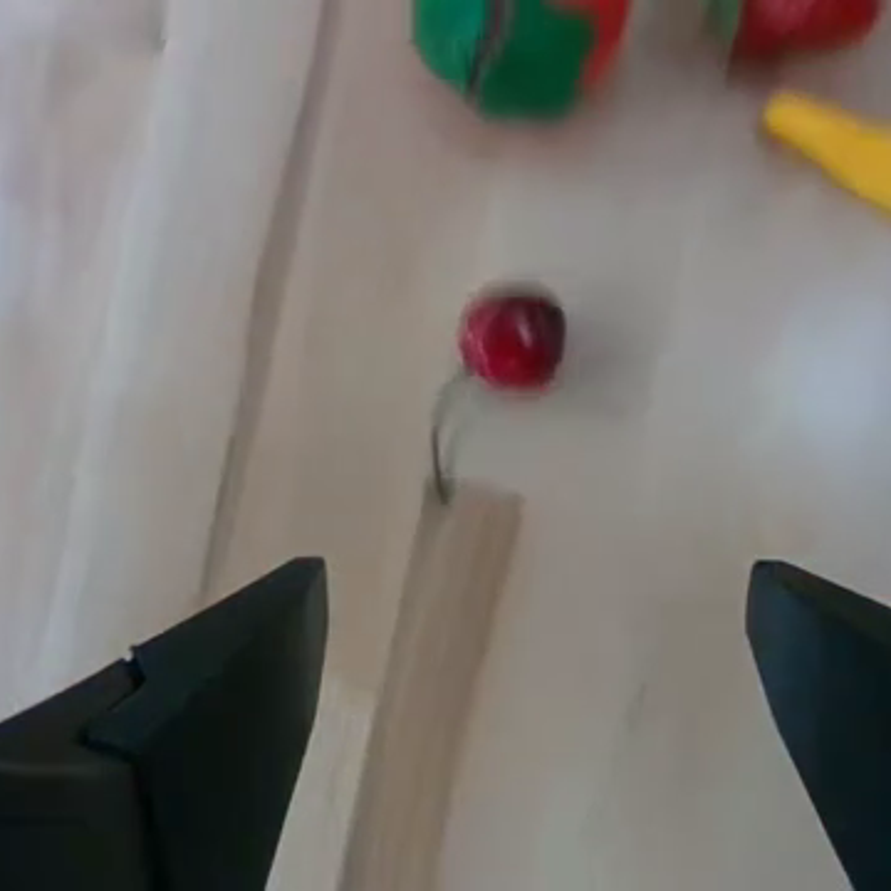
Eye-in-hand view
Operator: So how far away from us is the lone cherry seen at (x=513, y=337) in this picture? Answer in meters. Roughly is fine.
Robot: Looks like 0.16 meters.
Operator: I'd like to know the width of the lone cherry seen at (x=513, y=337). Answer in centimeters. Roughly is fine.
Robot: Approximately 2 centimeters.
